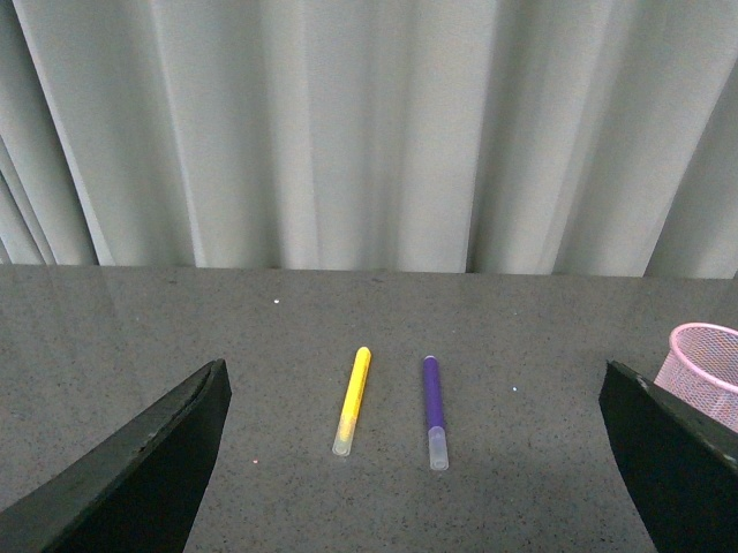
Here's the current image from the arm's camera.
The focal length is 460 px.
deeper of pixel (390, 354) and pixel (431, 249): Pixel (431, 249).
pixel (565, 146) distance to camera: 568 mm.
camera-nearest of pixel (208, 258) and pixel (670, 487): Pixel (670, 487).
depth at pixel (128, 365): 485 mm.
